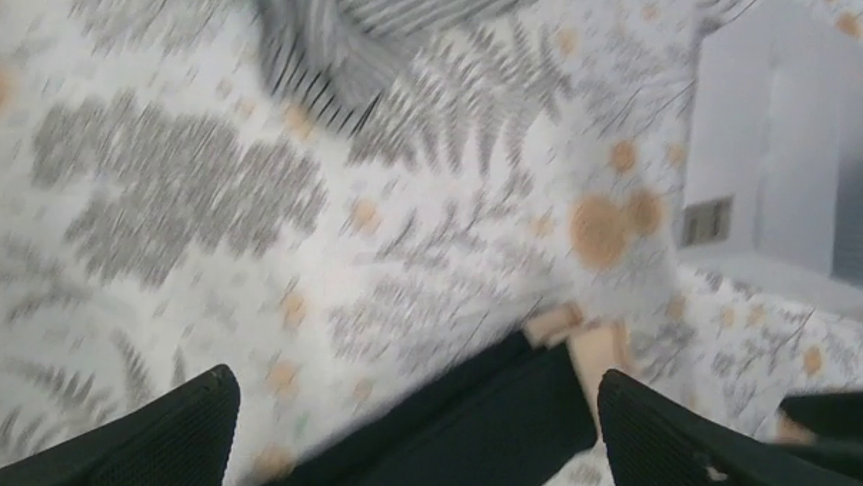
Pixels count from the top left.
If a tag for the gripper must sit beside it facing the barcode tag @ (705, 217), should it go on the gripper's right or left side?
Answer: right
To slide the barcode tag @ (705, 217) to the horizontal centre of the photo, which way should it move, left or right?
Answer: left
